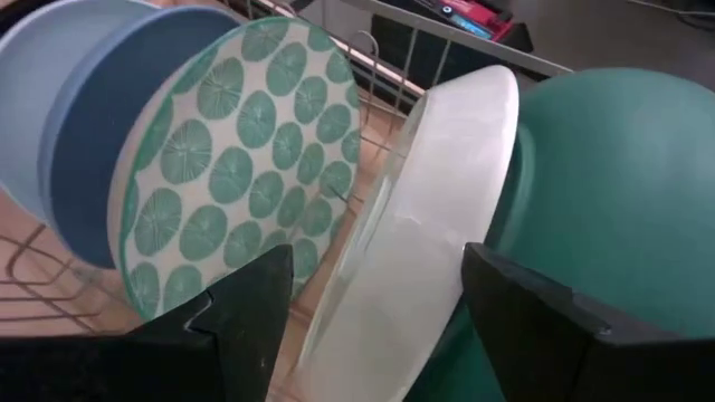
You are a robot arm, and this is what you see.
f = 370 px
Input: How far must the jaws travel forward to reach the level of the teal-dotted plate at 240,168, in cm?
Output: About 10.7 cm along the axis.
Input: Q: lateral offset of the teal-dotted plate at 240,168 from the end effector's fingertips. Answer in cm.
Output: 7.8 cm left, approximately.
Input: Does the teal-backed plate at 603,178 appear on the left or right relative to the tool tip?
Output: Should be right.
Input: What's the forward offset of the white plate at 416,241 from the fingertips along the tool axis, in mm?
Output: 9 mm in the pointing direction.
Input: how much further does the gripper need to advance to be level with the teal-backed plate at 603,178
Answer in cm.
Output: I'd say 2.4 cm.
